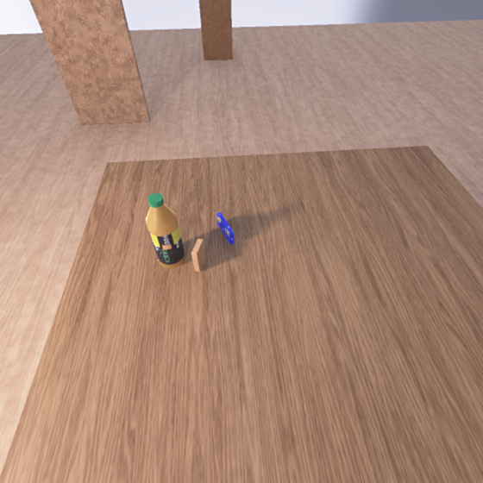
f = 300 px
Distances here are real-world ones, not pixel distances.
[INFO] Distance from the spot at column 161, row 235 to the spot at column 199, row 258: 10.5cm
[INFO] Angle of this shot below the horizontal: 49°
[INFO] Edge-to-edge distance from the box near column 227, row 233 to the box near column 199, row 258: 7.2cm
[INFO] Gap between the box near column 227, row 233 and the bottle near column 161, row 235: 11.3cm
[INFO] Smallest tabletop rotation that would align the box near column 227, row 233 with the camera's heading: 26°
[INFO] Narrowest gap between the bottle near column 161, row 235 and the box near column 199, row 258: 3.6cm
